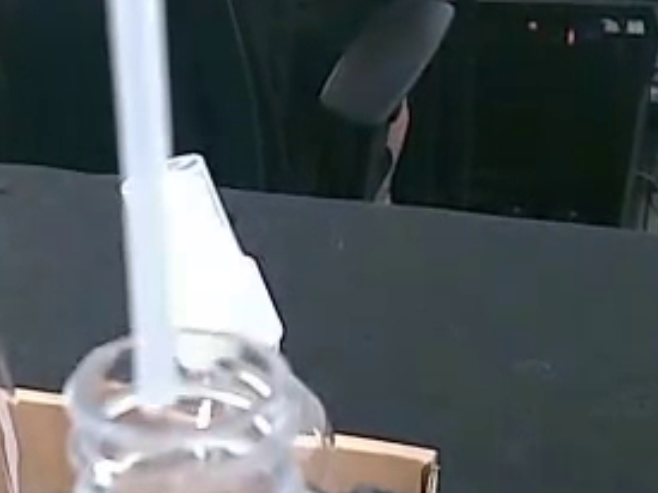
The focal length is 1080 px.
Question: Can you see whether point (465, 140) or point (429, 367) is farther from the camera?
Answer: point (465, 140)

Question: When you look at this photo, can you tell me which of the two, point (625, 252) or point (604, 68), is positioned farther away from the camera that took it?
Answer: point (604, 68)

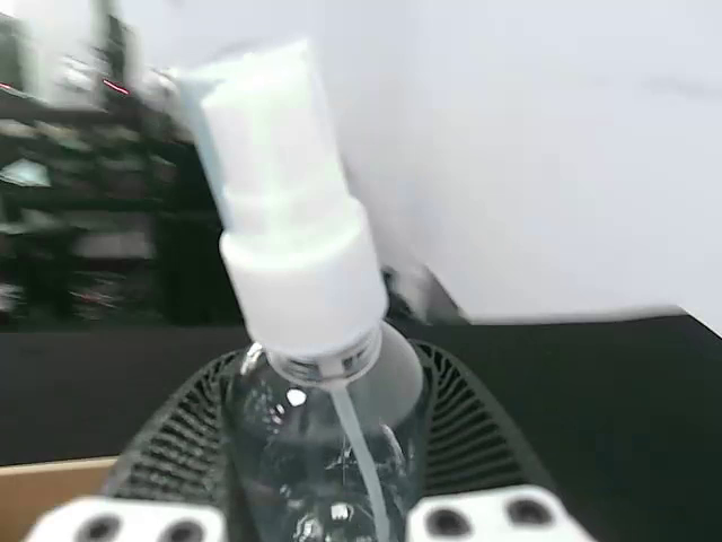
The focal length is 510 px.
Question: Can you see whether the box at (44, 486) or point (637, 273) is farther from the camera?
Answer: point (637, 273)

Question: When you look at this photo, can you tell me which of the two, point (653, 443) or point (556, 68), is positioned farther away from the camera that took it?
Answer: point (556, 68)

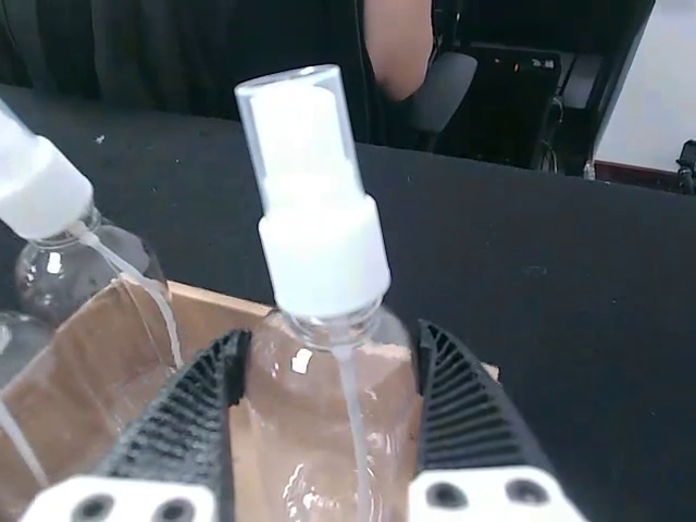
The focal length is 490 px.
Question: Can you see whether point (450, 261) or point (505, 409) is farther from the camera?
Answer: point (450, 261)

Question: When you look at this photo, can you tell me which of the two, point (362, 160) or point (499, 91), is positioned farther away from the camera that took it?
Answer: point (499, 91)

